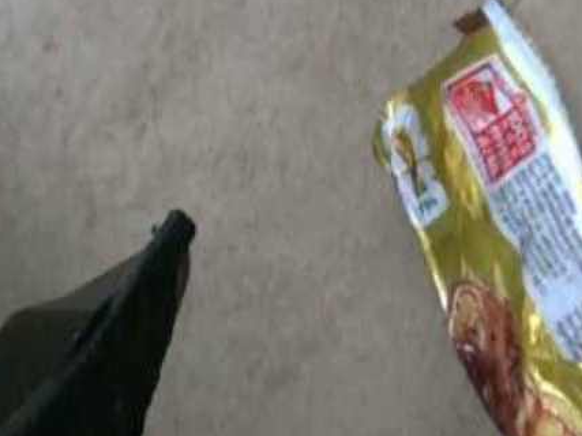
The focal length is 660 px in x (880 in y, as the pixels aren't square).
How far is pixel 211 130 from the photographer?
0.30m

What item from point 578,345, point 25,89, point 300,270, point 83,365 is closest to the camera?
point 83,365

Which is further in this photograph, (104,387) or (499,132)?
(499,132)

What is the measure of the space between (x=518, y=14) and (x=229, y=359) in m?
0.16

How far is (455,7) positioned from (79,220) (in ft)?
0.56

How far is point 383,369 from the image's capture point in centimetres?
24.6

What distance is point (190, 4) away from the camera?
320mm

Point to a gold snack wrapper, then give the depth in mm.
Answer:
[554, 360], 215 mm

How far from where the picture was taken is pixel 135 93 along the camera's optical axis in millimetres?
312

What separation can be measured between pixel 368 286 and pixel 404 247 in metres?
0.02

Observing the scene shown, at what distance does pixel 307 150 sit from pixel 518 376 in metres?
0.11

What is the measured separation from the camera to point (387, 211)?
264 millimetres

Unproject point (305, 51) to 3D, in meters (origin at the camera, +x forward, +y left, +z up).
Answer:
(0.297, -0.008, 0.054)

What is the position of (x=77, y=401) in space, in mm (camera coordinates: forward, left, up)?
(93, 27, -18)

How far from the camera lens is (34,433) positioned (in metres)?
0.09

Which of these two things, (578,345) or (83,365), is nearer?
(83,365)

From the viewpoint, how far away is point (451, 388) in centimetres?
23.7

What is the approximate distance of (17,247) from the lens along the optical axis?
0.30 meters
